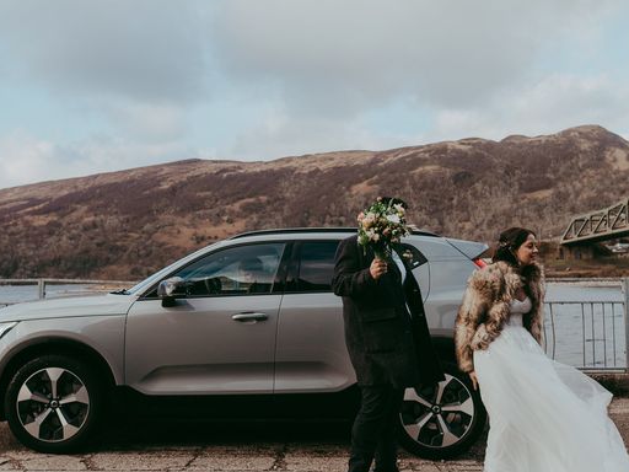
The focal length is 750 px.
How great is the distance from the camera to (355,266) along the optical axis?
4.66 meters

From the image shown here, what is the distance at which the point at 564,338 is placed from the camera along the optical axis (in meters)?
18.3

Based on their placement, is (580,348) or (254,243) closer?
(254,243)

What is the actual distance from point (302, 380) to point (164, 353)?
1078mm

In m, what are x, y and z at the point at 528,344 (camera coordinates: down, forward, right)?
(0.72, 5.04, 1.42)

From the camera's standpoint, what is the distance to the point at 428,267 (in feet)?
19.3

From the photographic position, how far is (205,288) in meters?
5.91

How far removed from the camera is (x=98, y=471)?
5290 millimetres

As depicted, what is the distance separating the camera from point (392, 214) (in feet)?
15.1

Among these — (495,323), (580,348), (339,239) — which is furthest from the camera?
(580,348)

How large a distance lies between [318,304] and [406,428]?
1131mm

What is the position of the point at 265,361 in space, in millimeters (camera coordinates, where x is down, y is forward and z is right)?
(952, 5681, -367)

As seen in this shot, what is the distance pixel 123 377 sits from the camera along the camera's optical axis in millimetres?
5726

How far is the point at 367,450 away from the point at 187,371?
168cm

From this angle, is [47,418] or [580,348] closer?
[47,418]

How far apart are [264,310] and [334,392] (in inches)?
31.9

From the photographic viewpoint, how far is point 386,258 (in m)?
4.49

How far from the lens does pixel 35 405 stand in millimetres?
5731

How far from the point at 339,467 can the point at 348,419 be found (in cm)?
36

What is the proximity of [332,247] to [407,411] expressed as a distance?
1382 mm

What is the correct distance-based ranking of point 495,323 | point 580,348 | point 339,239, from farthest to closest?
point 580,348
point 339,239
point 495,323

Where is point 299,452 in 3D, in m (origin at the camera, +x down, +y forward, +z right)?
(1.72, 5.97, -0.12)

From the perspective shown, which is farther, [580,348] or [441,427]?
[580,348]
